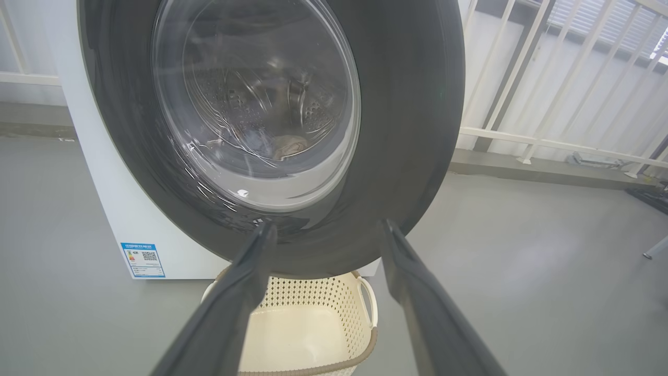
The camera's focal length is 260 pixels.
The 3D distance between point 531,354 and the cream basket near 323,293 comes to 500 mm.
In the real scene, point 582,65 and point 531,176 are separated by 690 mm, point to point.
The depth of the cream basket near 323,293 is 583 mm.
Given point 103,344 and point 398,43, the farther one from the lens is point 103,344.
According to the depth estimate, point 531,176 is 1543 mm from the camera.
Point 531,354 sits 565 mm from the camera.
